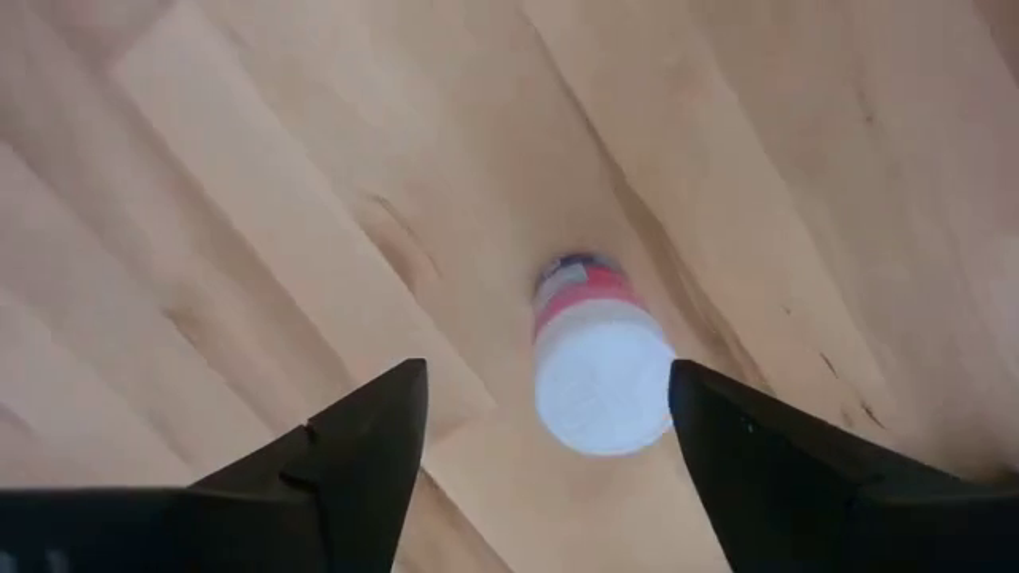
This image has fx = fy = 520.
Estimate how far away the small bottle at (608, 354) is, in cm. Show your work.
Real span ~ 3.5 cm
Edge pixels: (533, 356), (673, 353)
Span in pixels = sqrt((673 - 533)**2 + (356 - 353)**2) = 140 px
Distance = focal length * real span / span in pixels = 520 * 3.5 / 140 = 13.0 cm
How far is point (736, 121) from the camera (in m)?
0.184
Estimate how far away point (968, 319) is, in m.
0.202
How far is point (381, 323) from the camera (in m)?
0.210
